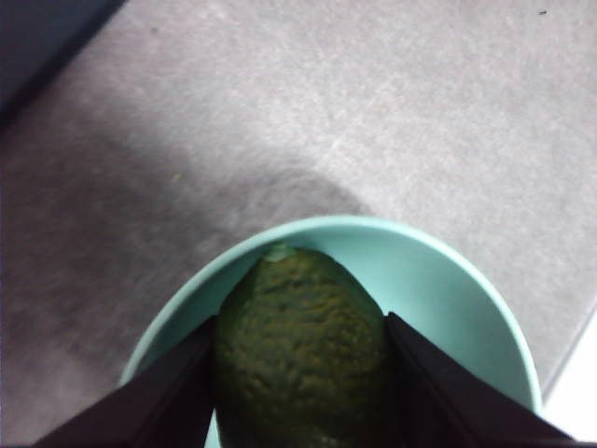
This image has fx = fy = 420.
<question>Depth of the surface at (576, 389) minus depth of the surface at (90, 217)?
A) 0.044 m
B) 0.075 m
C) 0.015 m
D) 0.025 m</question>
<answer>A) 0.044 m</answer>
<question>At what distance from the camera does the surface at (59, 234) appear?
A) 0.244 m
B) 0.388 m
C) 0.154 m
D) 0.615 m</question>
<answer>C) 0.154 m</answer>
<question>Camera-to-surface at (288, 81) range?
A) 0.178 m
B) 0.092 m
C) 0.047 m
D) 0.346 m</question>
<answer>A) 0.178 m</answer>
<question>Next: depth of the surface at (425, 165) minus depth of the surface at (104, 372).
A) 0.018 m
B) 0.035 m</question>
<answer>B) 0.035 m</answer>
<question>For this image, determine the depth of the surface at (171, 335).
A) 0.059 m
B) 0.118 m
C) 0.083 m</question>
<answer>B) 0.118 m</answer>
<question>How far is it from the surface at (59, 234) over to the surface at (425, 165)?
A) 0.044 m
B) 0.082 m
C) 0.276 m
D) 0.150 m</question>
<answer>D) 0.150 m</answer>
